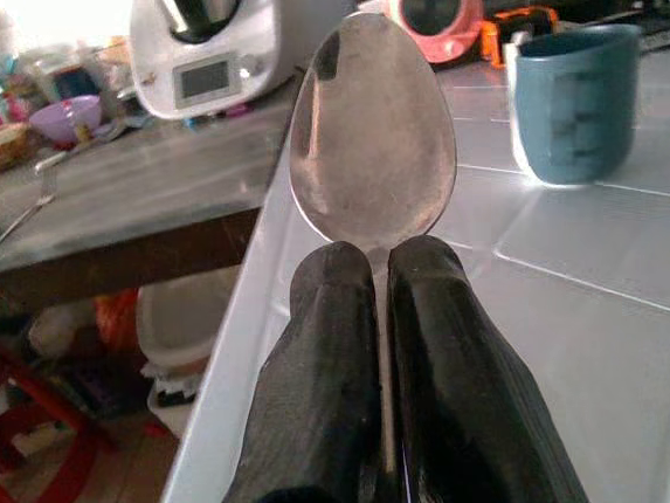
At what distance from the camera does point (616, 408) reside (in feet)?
0.58

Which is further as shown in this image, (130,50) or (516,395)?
(130,50)

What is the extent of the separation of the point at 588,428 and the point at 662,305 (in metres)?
0.08

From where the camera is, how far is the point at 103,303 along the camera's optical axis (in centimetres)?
111.4

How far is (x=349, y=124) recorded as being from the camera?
5.06 inches

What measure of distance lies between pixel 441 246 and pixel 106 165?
0.76 metres

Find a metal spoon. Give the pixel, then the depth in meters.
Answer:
(371, 129), 0.127 meters

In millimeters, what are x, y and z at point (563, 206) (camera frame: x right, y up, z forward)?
(148, 29, 303)

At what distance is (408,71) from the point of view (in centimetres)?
12.7

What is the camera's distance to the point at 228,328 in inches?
11.29

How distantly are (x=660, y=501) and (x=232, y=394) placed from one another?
17.7cm

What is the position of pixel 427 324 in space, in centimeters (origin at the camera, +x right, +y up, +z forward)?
(1.4, -1.1, 6.9)

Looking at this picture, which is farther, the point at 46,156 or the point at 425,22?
the point at 46,156

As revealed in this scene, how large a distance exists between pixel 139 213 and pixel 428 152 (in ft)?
1.47

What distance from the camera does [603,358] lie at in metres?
0.20

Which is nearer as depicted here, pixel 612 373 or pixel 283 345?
pixel 283 345

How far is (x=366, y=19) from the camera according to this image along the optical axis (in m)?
0.13

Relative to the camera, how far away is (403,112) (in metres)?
0.13
